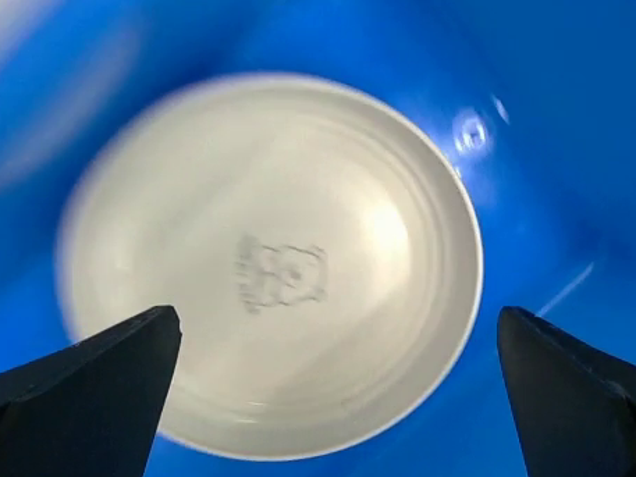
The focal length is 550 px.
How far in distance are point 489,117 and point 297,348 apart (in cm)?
16.8

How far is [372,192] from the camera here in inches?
11.19

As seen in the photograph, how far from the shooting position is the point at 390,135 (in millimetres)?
267

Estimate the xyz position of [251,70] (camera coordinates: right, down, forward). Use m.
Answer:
(-0.033, -0.084, 0.278)

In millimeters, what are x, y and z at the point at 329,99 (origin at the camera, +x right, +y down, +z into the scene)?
(6, -64, 253)

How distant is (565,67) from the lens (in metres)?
0.23

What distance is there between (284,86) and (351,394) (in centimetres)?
17.6

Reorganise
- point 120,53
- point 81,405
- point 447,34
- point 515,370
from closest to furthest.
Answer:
point 81,405
point 515,370
point 120,53
point 447,34

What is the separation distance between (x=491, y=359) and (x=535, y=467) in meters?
0.25

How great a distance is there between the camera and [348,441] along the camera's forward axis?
307 mm

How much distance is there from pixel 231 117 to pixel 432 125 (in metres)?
0.11

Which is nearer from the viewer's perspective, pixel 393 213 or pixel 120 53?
pixel 120 53

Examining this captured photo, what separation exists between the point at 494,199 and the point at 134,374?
0.816 ft

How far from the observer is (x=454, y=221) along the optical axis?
283 millimetres

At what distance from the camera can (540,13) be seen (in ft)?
0.71

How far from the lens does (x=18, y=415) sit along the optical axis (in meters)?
0.08

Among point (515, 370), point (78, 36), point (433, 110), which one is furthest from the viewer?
point (433, 110)

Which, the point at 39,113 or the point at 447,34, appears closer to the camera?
the point at 39,113

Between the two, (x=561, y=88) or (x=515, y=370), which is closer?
(x=515, y=370)

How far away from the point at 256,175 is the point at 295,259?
0.05 m

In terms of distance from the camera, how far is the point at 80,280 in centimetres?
25.3

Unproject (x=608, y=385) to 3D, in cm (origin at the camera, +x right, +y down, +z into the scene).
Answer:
(4.7, 2.4, 8.3)

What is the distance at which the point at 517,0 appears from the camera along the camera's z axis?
222 millimetres
